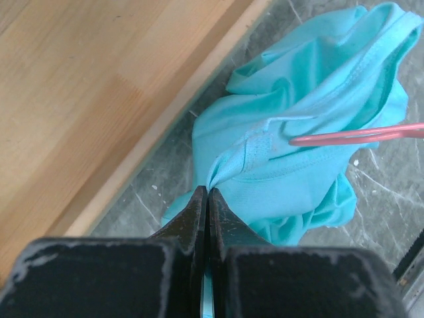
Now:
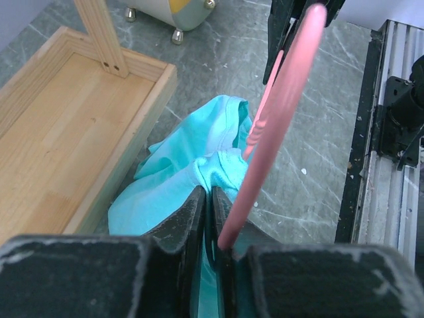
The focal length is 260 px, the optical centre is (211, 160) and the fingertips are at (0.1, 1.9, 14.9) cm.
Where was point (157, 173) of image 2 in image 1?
[261, 95]
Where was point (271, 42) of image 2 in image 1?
out of view
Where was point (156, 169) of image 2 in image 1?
[264, 91]
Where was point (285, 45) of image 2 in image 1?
out of view
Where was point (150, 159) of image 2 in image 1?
[260, 73]
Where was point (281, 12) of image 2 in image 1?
out of view
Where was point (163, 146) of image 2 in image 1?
[282, 59]
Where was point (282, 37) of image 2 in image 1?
out of view
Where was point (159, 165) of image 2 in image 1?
[272, 86]
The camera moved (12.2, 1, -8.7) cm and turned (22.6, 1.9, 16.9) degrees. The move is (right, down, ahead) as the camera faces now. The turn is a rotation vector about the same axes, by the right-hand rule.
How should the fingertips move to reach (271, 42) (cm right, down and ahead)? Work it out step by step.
In image 1: out of view, so can't triangulate
Depth by eye ~ 23.3 cm
Right of the camera = (x - centre x) * depth / focal length = (271 - 211) * 23.3 / 260 = 5.4 cm
Down from the camera = (y - centre y) * depth / focal length = (42 - 160) * 23.3 / 260 = -10.6 cm
Offset = (right, down, depth) - fingertips = (5.4, -10.6, 23.3) - (0.1, 1.9, 14.9) = (5.3, -12.5, 8.4) cm
If I closed now, would that point be between the fingertips? no
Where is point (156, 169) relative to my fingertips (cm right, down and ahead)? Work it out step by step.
In image 1: (264, 91)
Lens distortion: small
Without the rotation = (264, 91) rotated by (-22.6, -1.9, -16.9) degrees = (247, 183)
Shift in x = 247 - 156 = 91 px
Pixels from centre = 247 - 211 = 36 px
Depth = (focal length * move right - pixels from centre * move ahead) / shift = (260 * 12.2 - 36 * (-8.7)) / 91 = (3172 - (-313.2)) / 91 = 3485.2 / 91 = 38.3 cm
Right of the camera = (x - centre x) * depth / focal length = (156 - 211) * 38.3 / 260 = -8.1 cm
Down from the camera = (y - centre y) * depth / focal length = (169 - 160) * 38.3 / 260 = 1.3 cm
Offset = (right, down, depth) - fingertips = (-8.1, 1.3, 38.3) - (0.1, 1.9, 14.9) = (-8.2, -0.6, 23.4) cm
If I closed now, would that point be between the fingertips? no
